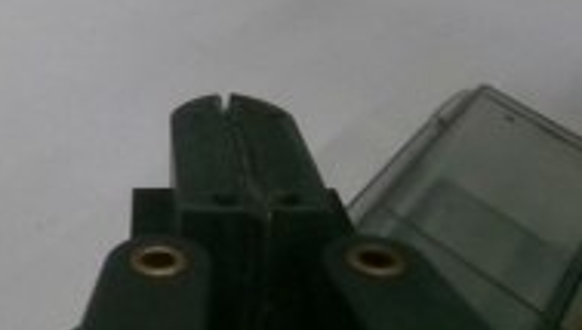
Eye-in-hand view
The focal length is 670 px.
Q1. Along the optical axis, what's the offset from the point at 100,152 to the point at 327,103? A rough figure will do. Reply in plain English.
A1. The depth of the point at 327,103 minus the depth of the point at 100,152 comes out to 6 cm.

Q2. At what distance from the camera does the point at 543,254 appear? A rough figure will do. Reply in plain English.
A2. The point at 543,254 appears at a camera distance of 28 cm.

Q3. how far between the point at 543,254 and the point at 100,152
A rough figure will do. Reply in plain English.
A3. The real-world distance between the point at 543,254 and the point at 100,152 is approximately 18 cm.

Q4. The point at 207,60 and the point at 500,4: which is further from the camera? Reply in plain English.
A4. From the camera's viewpoint, the farther of the point at 207,60 and the point at 500,4 is the point at 500,4.

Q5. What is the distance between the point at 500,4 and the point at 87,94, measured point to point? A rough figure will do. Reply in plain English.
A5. The vector from the point at 500,4 to the point at 87,94 has a length of 26 cm.

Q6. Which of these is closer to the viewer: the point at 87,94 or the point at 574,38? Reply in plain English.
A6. The point at 87,94 and the point at 574,38 differ in depth, and the closer of them is the point at 87,94.

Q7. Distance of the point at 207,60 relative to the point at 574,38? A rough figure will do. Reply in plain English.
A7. Measured in 3D, the distance from the point at 574,38 to the point at 207,60 is 22 cm.

